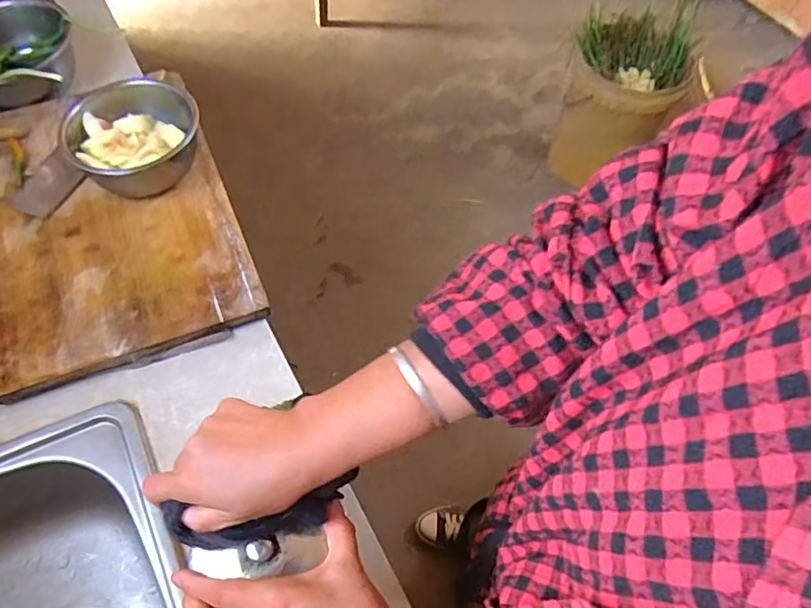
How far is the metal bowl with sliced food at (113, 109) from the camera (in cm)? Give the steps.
Edge pixels: (58, 137), (198, 137)
True size ≈ 17.9 cm
Apparent size = 198 - 58 = 140 px
Focal length ≈ 550 px
Distance from the camera = focal length · true size / apparent size = 550 · 17.9 / 140 = 70.3 cm
